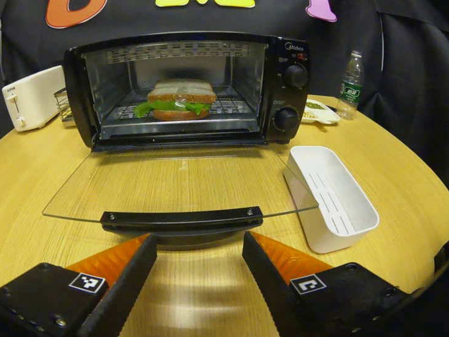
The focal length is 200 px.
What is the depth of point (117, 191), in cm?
23.2
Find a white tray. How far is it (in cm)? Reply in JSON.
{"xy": [337, 223], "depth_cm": 17.3}
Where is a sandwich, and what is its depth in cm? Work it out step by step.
Location: (183, 98)
Edge pixels: (147, 99), (215, 99)
Span in the image = 215 - 147 = 68 px
Actual span: about 9.7 cm
Depth = focal length * actual span / span in the image = 200 * 9.7 / 68 = 28.5 cm
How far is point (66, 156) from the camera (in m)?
0.295
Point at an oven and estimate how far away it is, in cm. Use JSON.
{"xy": [251, 65], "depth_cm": 27.8}
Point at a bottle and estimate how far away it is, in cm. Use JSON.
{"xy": [353, 75], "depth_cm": 35.0}
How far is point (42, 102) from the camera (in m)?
0.370
